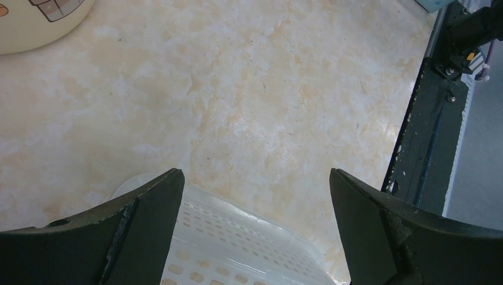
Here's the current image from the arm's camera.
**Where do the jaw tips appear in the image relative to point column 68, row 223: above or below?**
Above.

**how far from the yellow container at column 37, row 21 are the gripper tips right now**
8.9 in.

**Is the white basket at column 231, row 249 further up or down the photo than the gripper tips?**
Down.

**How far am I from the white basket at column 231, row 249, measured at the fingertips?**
3.2 in.

